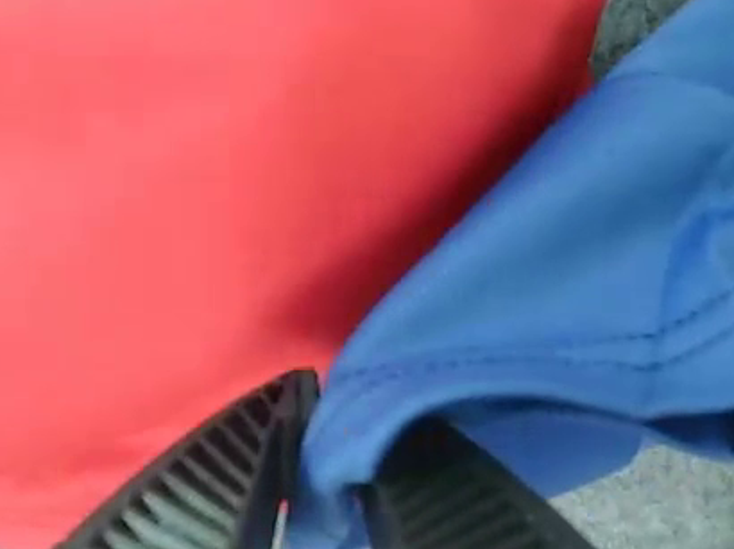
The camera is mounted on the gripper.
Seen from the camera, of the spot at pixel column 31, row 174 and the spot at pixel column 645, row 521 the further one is the spot at pixel column 645, row 521.
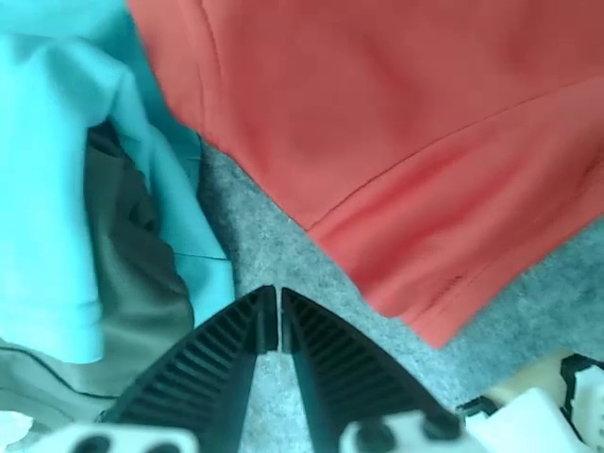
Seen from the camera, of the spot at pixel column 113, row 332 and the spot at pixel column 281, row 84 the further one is the spot at pixel column 281, row 84.
